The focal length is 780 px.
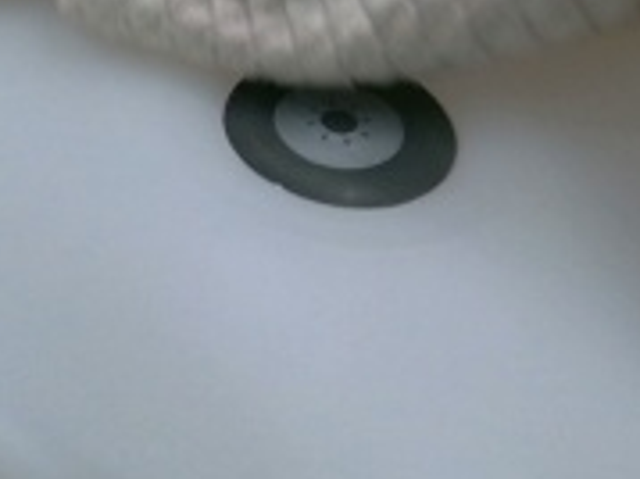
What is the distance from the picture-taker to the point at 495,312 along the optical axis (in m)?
0.060

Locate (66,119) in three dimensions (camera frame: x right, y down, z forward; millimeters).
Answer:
(-22, -10, 64)

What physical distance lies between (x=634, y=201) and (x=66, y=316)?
1.86 inches

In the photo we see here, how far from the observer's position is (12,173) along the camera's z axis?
0.060m

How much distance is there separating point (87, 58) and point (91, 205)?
0.017m

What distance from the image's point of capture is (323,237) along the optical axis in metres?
0.061

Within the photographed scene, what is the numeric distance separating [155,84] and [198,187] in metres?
0.012

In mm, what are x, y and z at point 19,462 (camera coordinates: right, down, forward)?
(-19, 14, 47)

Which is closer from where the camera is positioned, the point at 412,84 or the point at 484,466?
the point at 484,466

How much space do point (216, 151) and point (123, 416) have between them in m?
0.025

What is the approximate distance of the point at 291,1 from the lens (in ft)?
0.226

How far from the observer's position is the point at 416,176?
66 millimetres

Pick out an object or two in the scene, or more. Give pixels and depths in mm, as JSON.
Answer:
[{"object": "white container", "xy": [312, 402], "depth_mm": 52}]

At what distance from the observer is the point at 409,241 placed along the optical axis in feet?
0.205

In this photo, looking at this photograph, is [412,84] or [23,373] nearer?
[23,373]

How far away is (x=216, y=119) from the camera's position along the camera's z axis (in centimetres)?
6.7

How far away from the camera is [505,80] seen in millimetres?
75
